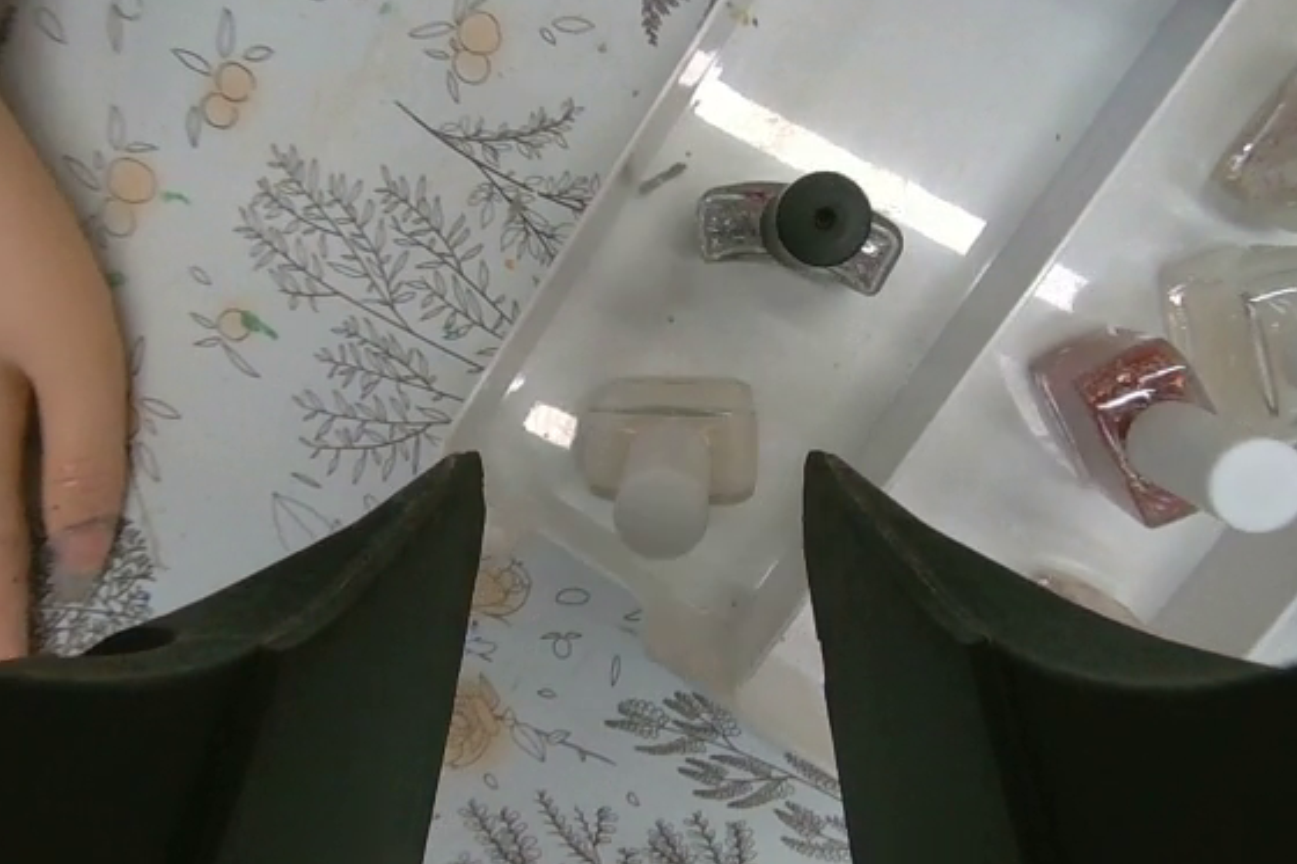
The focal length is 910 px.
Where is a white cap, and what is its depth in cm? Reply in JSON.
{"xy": [1242, 476], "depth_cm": 14.1}
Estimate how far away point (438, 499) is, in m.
0.119
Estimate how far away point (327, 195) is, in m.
0.218
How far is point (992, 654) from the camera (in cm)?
6.9
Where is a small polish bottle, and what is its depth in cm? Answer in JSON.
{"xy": [816, 221], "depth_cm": 13.8}
